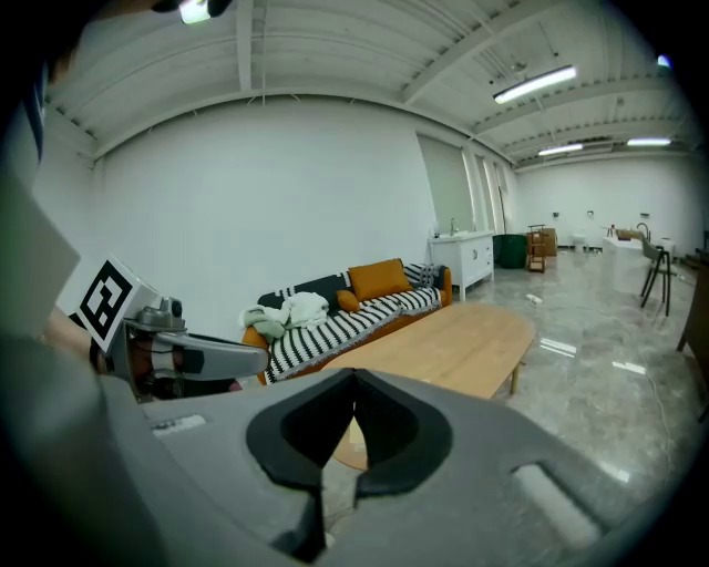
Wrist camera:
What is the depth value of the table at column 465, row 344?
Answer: Seen from the camera, the table at column 465, row 344 lies at a depth of 0.555 m.
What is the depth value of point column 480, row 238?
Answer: Seen from the camera, point column 480, row 238 lies at a depth of 1.877 m.
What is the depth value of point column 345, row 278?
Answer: Seen from the camera, point column 345, row 278 lies at a depth of 1.611 m.
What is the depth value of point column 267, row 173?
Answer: Seen from the camera, point column 267, row 173 lies at a depth of 1.244 m.
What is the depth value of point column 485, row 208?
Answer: Seen from the camera, point column 485, row 208 lies at a depth of 2.712 m.
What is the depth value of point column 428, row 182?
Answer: Seen from the camera, point column 428, row 182 lies at a depth of 1.999 m.
